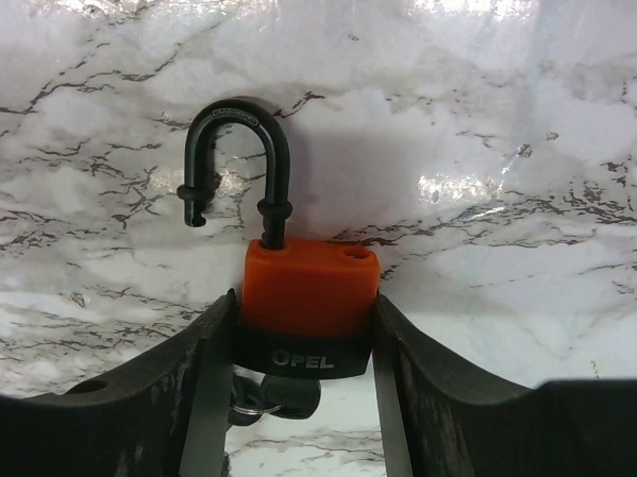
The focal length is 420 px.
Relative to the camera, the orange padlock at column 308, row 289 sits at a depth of 5.0 inches.
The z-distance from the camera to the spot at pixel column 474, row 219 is 5.2 inches.
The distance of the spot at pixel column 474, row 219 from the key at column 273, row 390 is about 3.6 inches.
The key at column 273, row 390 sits 5.8 inches from the camera.
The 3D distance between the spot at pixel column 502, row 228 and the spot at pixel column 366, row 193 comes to 1.8 inches.
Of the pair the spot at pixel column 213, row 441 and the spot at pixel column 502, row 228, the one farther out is the spot at pixel column 502, row 228.
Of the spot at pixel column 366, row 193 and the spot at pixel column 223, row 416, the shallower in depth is the spot at pixel column 223, row 416.
